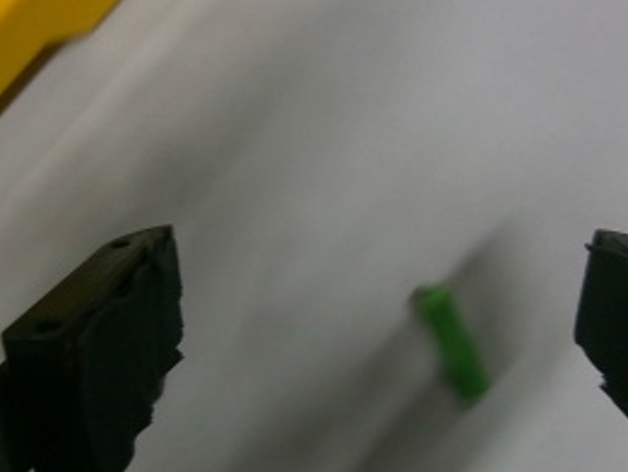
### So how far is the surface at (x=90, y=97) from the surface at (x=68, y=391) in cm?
8.5

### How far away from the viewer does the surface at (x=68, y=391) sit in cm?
6.3

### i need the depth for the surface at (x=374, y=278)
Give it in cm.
11.8

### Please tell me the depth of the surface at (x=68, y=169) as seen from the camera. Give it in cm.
12.5

